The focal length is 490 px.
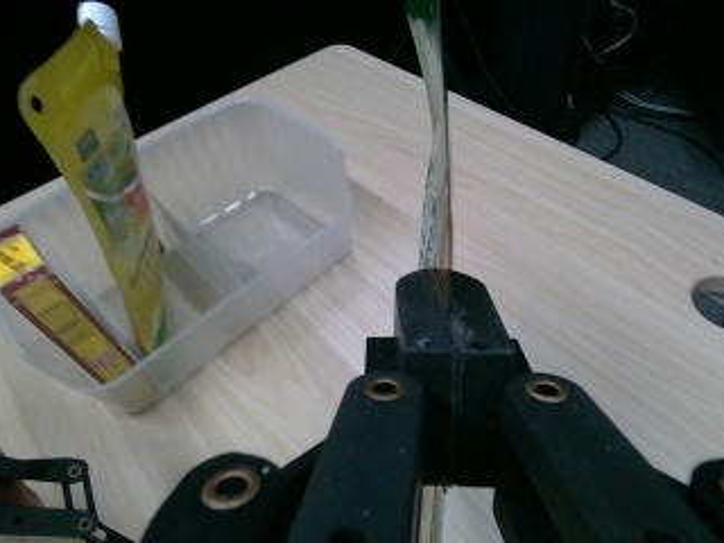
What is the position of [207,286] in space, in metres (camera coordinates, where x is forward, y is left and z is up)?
(0.408, 0.126, -0.012)

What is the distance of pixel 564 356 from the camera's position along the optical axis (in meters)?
0.327

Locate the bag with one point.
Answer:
(433, 170)

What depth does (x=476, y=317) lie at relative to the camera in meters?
0.089

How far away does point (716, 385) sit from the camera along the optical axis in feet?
0.988

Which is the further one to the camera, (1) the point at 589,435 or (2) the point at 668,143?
(2) the point at 668,143

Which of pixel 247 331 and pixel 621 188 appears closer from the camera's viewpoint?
pixel 247 331

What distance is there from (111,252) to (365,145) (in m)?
0.303

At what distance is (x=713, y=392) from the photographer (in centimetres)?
29.8

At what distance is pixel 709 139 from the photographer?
1481mm

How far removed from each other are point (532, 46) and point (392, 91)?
0.955 meters

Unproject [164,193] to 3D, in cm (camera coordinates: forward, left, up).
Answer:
(41.5, 16.4, 6.5)

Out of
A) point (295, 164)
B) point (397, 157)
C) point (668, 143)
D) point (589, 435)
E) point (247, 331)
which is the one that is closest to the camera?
point (589, 435)

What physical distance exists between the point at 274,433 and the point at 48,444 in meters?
0.153

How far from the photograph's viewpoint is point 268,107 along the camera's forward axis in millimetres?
406

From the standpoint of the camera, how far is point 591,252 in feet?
1.258

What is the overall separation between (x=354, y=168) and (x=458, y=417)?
0.426 meters

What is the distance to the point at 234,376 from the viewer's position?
0.350 metres
